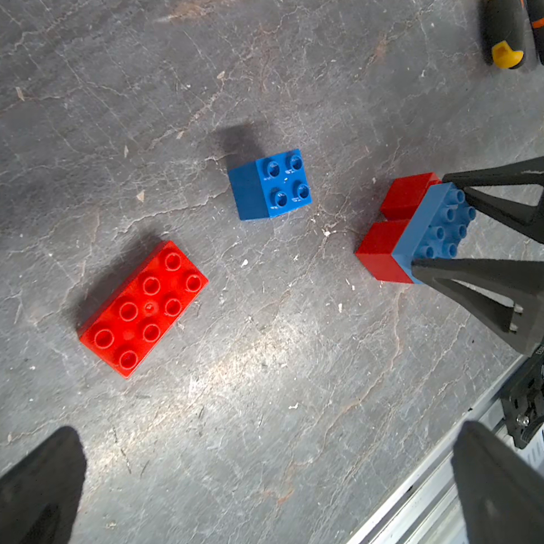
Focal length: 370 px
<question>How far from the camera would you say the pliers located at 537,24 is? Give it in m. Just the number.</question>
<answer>0.434</answer>
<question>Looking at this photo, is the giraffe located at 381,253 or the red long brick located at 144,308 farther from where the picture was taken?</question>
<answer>giraffe</answer>
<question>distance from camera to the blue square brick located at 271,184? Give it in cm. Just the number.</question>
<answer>21.5</answer>
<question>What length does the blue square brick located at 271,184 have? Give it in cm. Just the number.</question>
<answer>4.7</answer>
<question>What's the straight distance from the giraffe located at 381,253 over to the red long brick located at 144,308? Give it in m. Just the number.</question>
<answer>0.168</answer>
